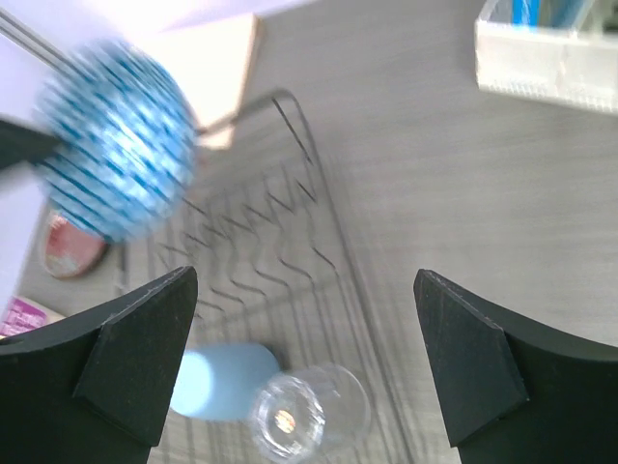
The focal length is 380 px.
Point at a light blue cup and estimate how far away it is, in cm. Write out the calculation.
Pixel: (219, 381)
Edges: (224, 344), (224, 420)
Size in the image = 420 − 344 = 76 px
Actual size ≈ 6.5 cm
Distance from the camera = focal length × actual size / size in the image = 380 × 6.5 / 76 = 32.5 cm
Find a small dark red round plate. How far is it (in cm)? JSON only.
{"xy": [71, 251], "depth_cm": 63.0}
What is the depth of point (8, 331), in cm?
61.0
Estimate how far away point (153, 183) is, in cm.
23.1
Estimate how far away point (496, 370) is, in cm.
8.2
